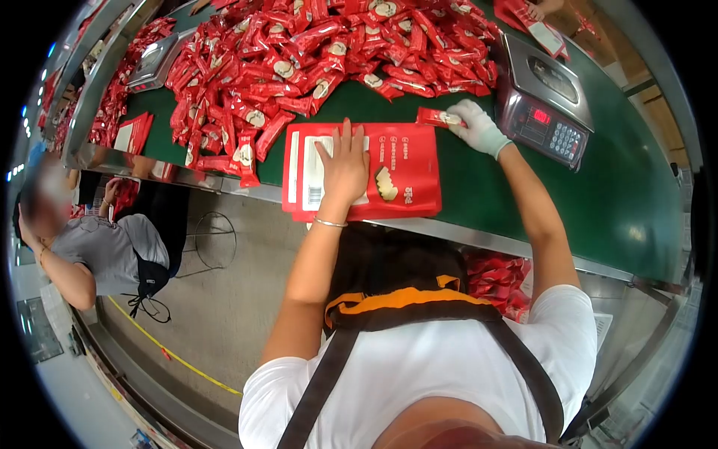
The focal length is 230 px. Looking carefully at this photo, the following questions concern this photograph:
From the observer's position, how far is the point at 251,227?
1200 mm

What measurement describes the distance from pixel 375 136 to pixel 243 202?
3.312 feet

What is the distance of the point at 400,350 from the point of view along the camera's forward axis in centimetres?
21.9

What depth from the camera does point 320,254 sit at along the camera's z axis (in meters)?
0.385

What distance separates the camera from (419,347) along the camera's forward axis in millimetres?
217

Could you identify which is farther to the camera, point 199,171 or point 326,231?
point 199,171

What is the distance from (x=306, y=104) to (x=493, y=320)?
0.562 m

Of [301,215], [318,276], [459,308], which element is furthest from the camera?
[301,215]

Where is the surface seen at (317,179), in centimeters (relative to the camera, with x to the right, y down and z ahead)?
(-8.5, -9.4, 47.4)

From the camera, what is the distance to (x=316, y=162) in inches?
18.57

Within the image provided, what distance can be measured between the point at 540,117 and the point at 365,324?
61.7 centimetres

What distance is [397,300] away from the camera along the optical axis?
11.55 inches

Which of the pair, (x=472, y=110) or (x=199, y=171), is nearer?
(x=472, y=110)

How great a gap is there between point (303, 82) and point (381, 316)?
1.672 ft

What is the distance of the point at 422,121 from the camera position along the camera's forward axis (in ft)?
1.498

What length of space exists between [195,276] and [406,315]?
1.424 meters

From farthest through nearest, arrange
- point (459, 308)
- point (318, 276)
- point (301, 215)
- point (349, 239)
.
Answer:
point (349, 239) > point (301, 215) > point (318, 276) > point (459, 308)

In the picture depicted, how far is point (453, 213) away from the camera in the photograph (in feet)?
1.611

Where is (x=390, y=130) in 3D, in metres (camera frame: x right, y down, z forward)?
(0.069, -0.198, 0.456)

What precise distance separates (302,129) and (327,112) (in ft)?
0.296

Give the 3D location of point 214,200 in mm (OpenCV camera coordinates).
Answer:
(-895, -150, 1231)

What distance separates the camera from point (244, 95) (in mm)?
442
